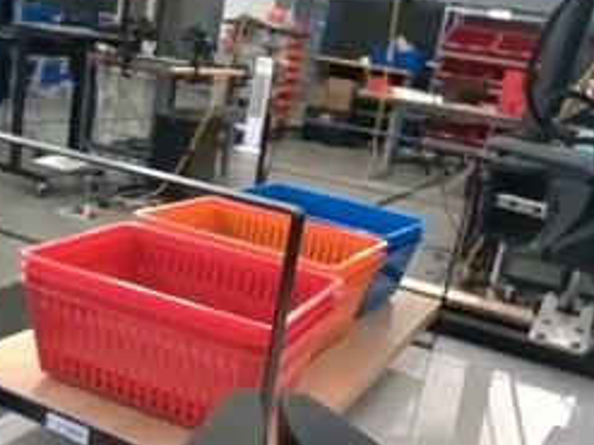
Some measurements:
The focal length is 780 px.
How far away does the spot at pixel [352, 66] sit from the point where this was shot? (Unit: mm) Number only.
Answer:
3869
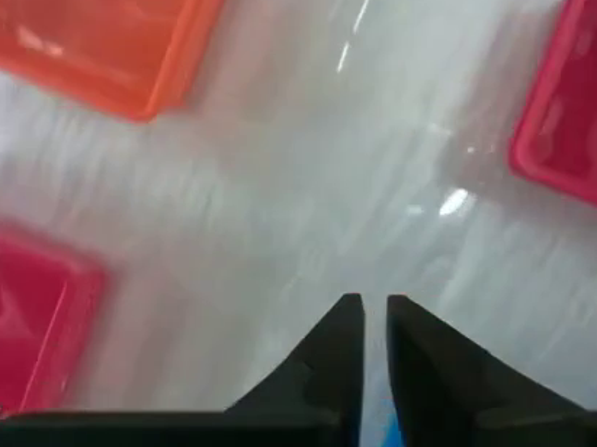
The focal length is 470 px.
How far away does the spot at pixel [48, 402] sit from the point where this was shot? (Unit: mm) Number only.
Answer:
261
